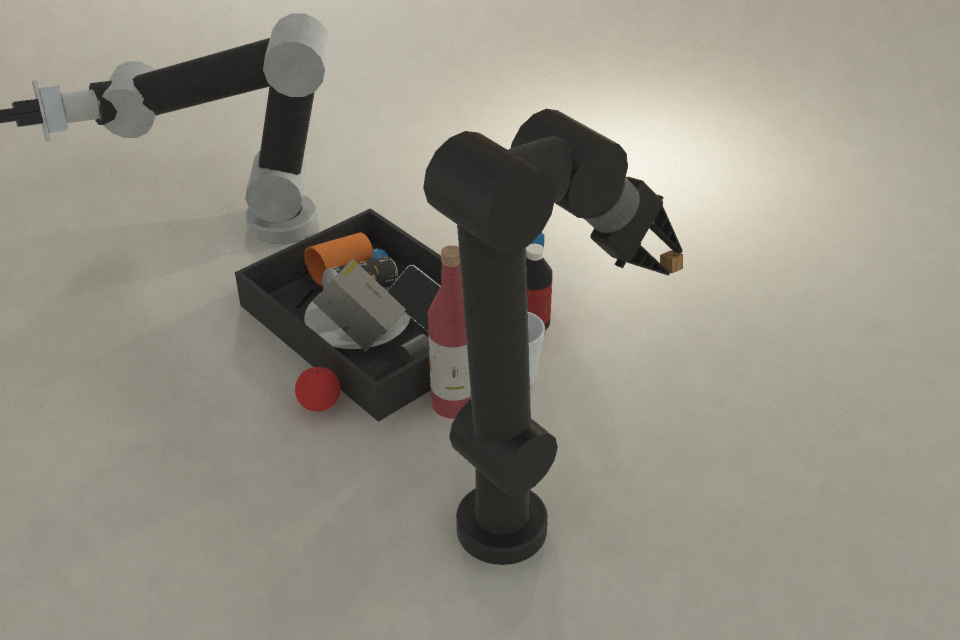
Please verify whether the lens is less than 1.1 metres from the cylinder at [414, 348]. True or false?
False.
The cup at [336, 254] — depth?
1.98 metres.
Tell me the distance from the viewpoint to the point at [606, 222].
1.40 metres.
